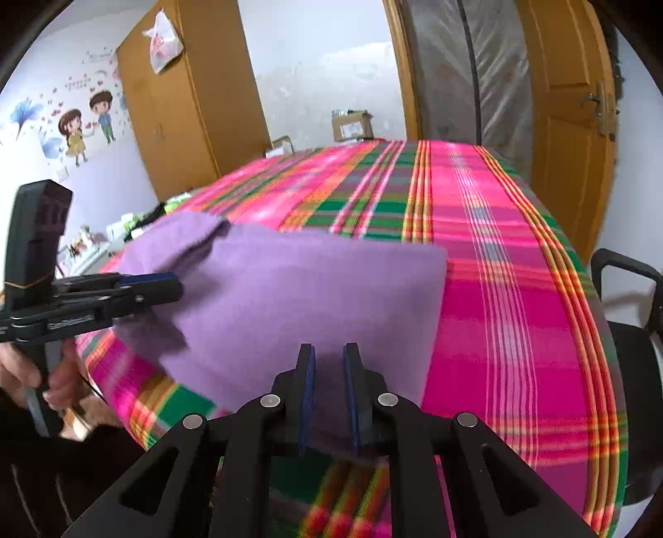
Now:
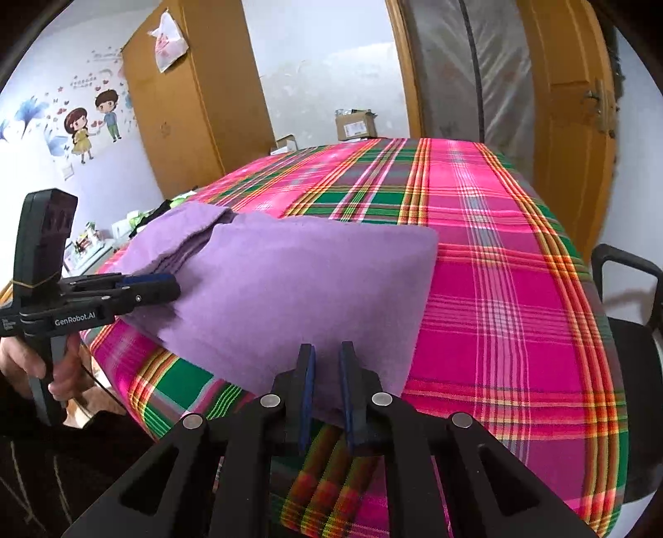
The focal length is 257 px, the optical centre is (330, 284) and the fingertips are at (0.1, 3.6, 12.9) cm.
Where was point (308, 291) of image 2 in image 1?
[310, 317]
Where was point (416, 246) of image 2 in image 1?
[425, 267]
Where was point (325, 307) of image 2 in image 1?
[331, 332]
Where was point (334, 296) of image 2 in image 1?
[340, 320]
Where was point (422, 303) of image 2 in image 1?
[433, 328]
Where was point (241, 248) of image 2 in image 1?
[240, 265]
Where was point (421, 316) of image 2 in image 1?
[431, 344]
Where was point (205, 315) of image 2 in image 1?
[205, 335]
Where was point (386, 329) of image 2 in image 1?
[395, 360]
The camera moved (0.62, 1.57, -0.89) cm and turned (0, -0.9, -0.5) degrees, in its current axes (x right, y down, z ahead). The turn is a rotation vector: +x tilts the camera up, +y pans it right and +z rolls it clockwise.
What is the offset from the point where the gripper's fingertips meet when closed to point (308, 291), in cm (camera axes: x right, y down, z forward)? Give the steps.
In image 1: (310, 317)
Lens distortion: small
Corrected for the turn = (310, 317) rotated by (0, 0.9, 0.5) degrees = (314, 317)
Shift in y = 317 - 291 = 26 px
Pixels from centre = 317 - 284 = 33 px
Depth = (focal length · move down - pixels from centre · move ahead) / shift = (257 · 1.57 - 33 · (-0.89)) / 26 = (403.49 - (-29.37)) / 26 = 432.86 / 26 = 16.6 cm
Right of the camera = (x - centre x) · depth / focal length = (308 - 330) · 16.6 / 257 = -1.4 cm
Down from the camera = (y - centre y) · depth / focal length = (291 - 284) · 16.6 / 257 = 0.5 cm
Offset = (right, down, depth) - fingertips = (-1.4, 0.5, 16.6) - (0.1, 3.6, 12.9) = (-1.5, -3.1, 3.7) cm
Between the fingers? no
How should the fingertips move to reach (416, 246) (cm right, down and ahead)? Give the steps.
In image 1: (425, 267)
Lens distortion: small
Corrected for the turn = (425, 267) rotated by (0, 0.9, 0.5) degrees = (430, 268)
Shift in y = 268 - 246 = 22 px
Pixels from centre = 268 - 284 = -16 px
Depth = (focal length · move down - pixels from centre · move ahead) / shift = (257 · 1.57 - (-16) · (-0.89)) / 22 = (403.49 - 14.24) / 22 = 389.25 / 22 = 17.7 cm
Right of the camera ≈ 6.2 cm
Down from the camera ≈ -2.7 cm
Offset = (right, down, depth) - fingertips = (6.2, -2.7, 17.7) - (0.1, 3.6, 12.9) = (6.1, -6.3, 4.8) cm
Between the fingers? no
